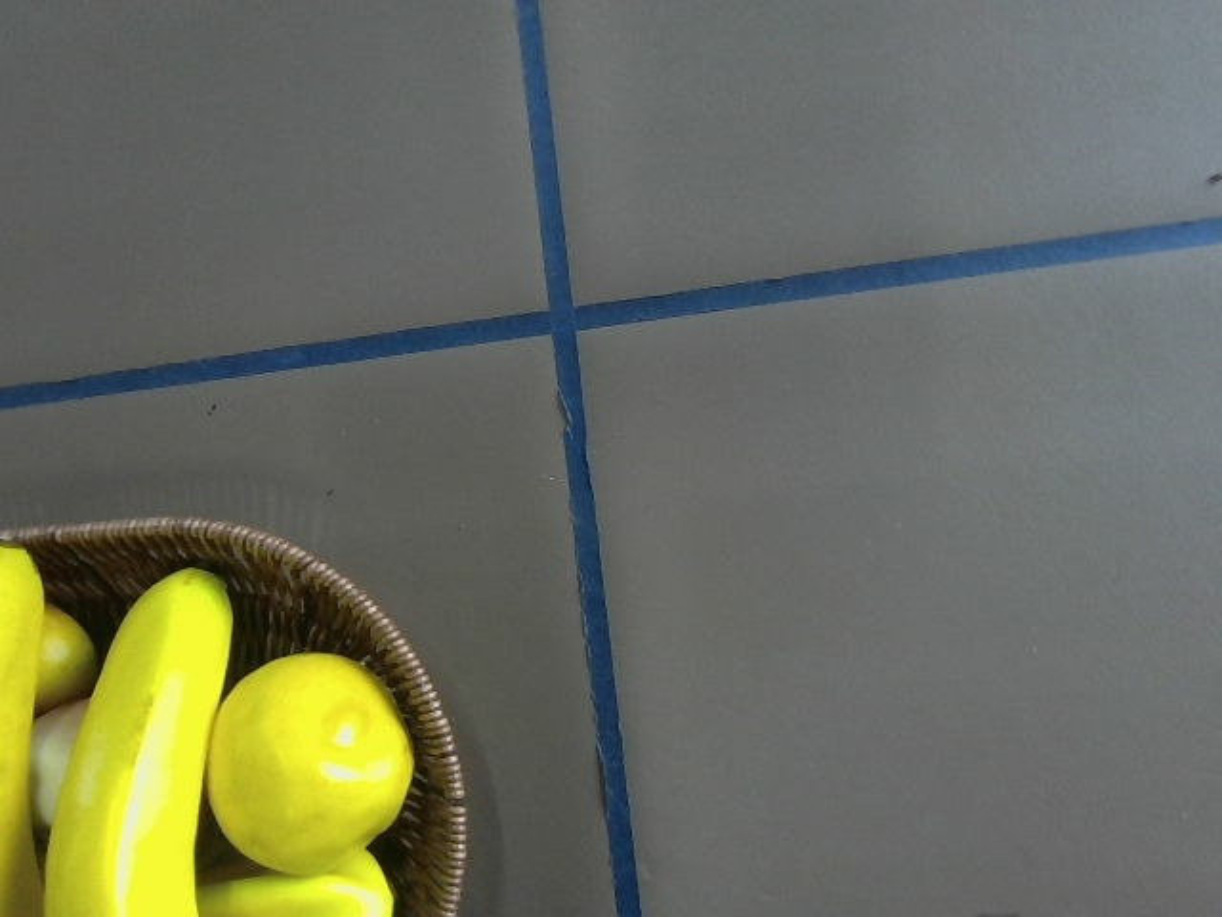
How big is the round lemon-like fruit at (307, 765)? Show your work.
Real size ≈ 7.3 cm
Edge pixels: (250, 675), (359, 848)
Apparent size = √((359 − 250)² + (848 − 675)²) = 204 px
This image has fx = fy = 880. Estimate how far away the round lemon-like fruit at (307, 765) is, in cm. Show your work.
Distance = focal length × real size ÷ apparent size = 880 × 7.3 ÷ 204 = 31.5 cm
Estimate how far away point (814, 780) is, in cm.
35.7
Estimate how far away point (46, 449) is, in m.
0.40
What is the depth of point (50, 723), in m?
0.33
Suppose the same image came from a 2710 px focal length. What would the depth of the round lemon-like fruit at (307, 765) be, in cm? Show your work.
Distance = focal length × real size ÷ apparent size = 2710 × 7.3 ÷ 204 = 97.0 cm
